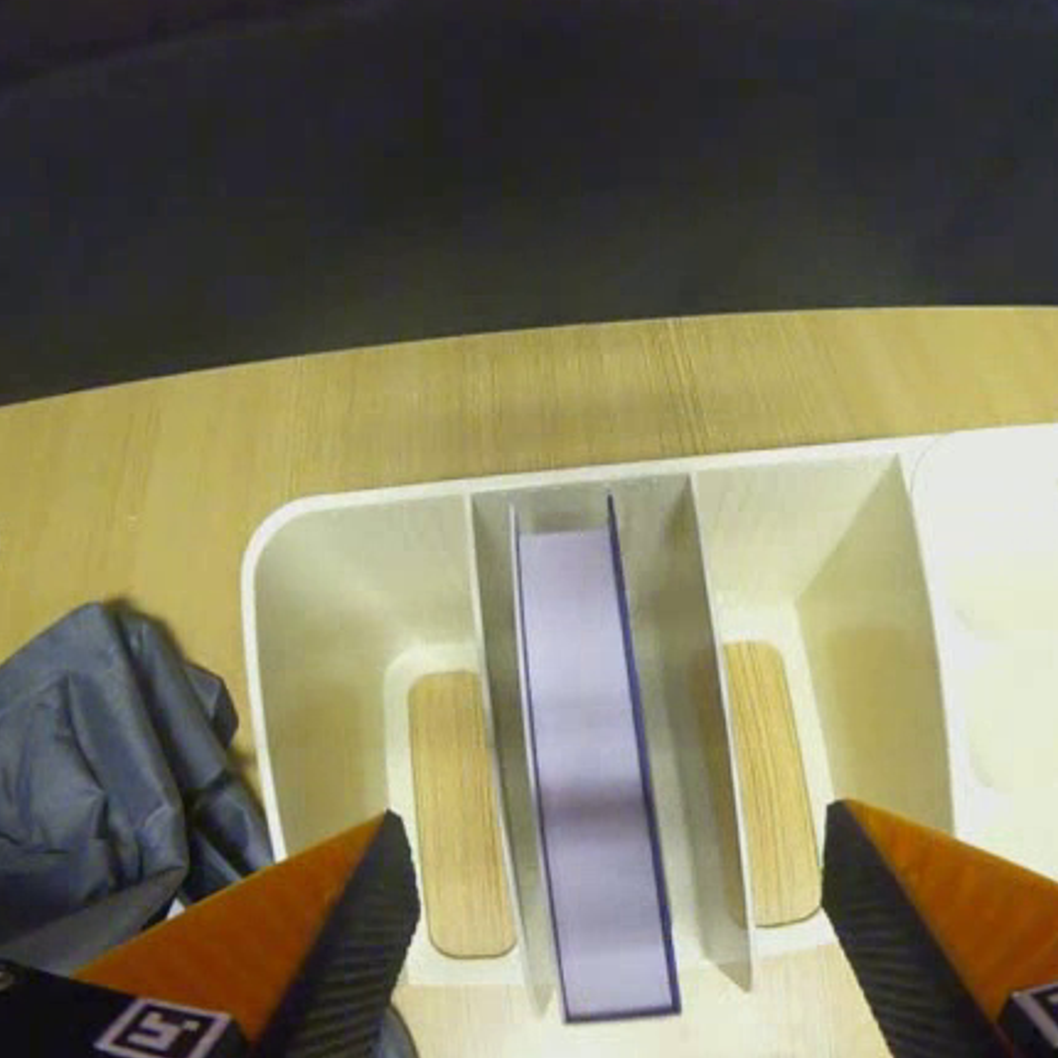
**Question:** Looking at this photo, what's the depth of the bookshelf near (x=335, y=557)?
**Answer:** roughly 12.3 in

**Question:** Test: the book near (x=591, y=761) width greater than 3 in? True or false?
**Answer:** false

**Question:** distance camera the table near (x=581, y=392)
**Answer:** roughly 20.7 in

**Question:** Can you see whether the schoolbag near (x=52, y=791) or the book near (x=591, y=761) is farther from the camera?
**Answer:** the schoolbag

